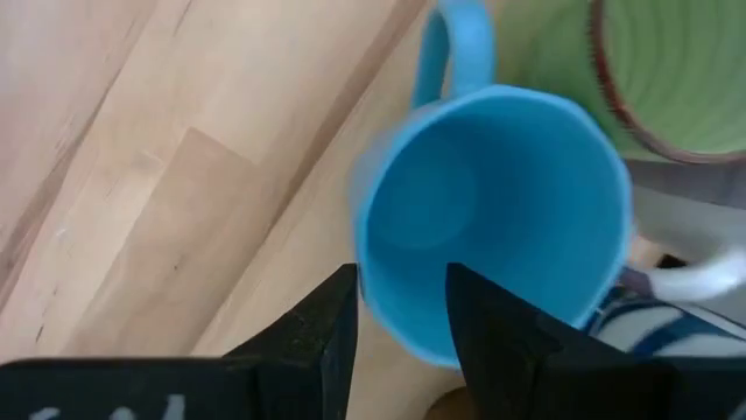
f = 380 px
how much further forward from the fingertips to the green mug at <602, 54>
Roughly is fine.
-> 12 millimeters.
What's the distance between the gripper's fingertips and the blue mug at <455, 163>?
a. 53 millimeters
b. 198 millimeters
c. 102 millimeters
-> c
Can you see if the green mug at <602, 54> is left of the fingertips?
a. Yes
b. No
-> b
I'm the arm. In my wrist camera, how far is the green mug at <602, 54> above or below where I'm pointing?
a. up: 60 millimeters
b. down: 60 millimeters
-> a
